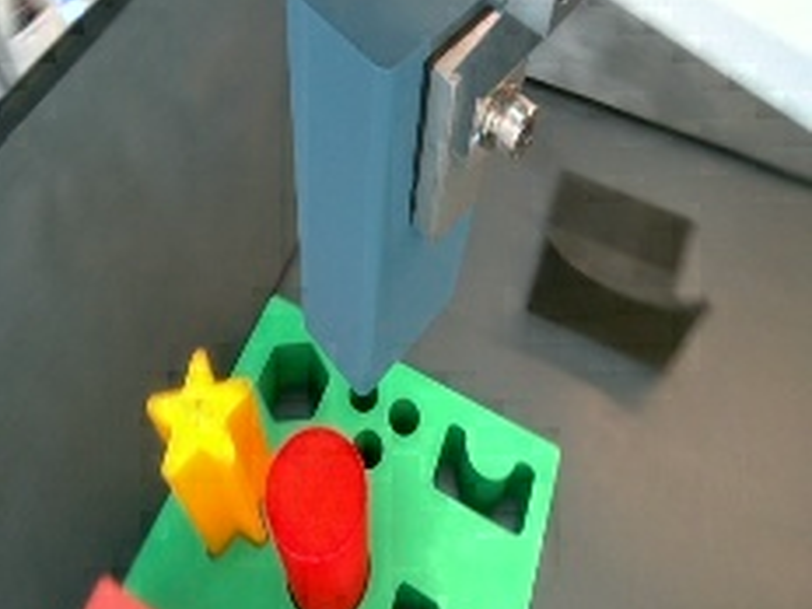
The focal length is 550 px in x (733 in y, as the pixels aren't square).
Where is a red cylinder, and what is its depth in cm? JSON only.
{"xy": [316, 498], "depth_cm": 26.1}
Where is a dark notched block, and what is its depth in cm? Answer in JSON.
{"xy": [610, 260], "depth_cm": 49.9}
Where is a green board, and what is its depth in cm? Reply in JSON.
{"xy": [470, 491], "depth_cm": 39.0}
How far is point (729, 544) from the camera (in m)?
0.39
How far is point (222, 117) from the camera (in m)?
0.47
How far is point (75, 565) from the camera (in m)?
0.36
